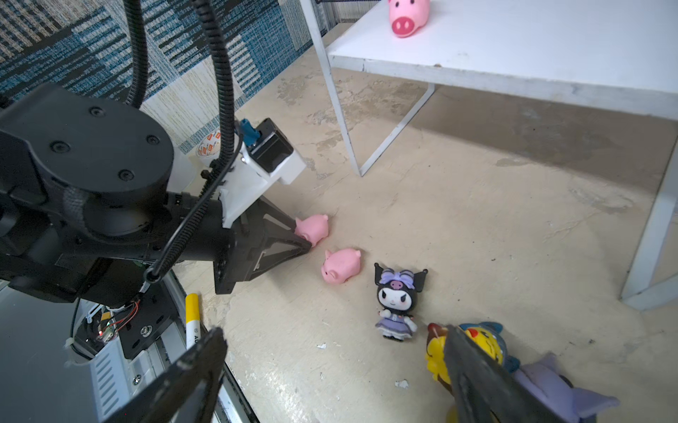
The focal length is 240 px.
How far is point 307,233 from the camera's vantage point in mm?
293

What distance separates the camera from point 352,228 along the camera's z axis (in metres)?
0.31

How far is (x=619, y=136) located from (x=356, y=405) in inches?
15.28

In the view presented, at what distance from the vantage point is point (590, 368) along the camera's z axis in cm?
17.9

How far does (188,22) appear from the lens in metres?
0.53

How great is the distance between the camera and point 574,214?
238 mm

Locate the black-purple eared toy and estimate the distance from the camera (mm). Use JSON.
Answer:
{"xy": [398, 300], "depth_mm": 215}

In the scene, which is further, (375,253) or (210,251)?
(375,253)

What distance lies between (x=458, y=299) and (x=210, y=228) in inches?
9.36

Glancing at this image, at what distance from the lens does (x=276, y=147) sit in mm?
199

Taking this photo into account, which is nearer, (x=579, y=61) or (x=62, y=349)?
(x=579, y=61)

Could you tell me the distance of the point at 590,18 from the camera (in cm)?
14.2

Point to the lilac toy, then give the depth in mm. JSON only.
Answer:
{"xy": [561, 388], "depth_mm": 153}

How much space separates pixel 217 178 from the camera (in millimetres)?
177

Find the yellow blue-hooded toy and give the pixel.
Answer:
[480, 340]

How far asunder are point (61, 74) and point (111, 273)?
393mm

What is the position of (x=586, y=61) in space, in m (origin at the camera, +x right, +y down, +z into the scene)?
(0.132, -0.072, 0.125)

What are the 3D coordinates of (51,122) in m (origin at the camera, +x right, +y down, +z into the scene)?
(-0.143, -0.040, 0.120)

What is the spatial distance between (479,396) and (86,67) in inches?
27.78
